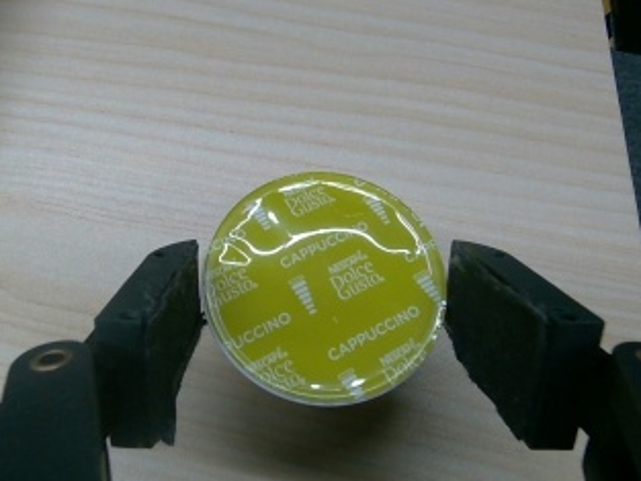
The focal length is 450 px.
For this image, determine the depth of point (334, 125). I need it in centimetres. 15.9 centimetres.
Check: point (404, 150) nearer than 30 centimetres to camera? Yes.
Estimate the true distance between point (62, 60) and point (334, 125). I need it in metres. 0.107 metres.
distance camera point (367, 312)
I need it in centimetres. 8.2 centimetres.
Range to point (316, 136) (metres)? 0.156 metres.
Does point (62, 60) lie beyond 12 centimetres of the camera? Yes.
